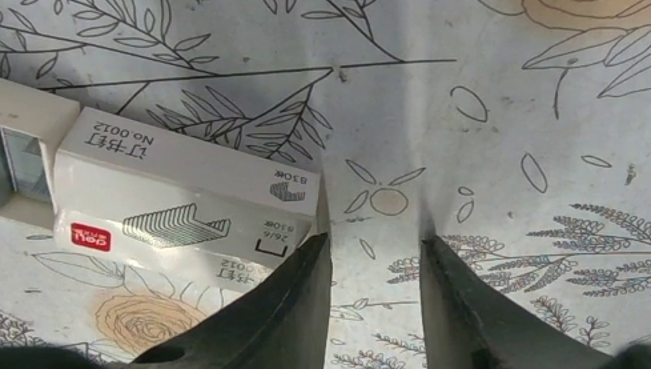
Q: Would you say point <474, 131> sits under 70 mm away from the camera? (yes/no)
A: no
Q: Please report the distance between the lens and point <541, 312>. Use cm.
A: 16.3 cm
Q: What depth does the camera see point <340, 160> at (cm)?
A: 13.3 cm
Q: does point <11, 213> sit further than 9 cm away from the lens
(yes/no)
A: yes
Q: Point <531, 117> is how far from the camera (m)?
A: 0.118 m
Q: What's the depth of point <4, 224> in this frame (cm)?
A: 16.5 cm
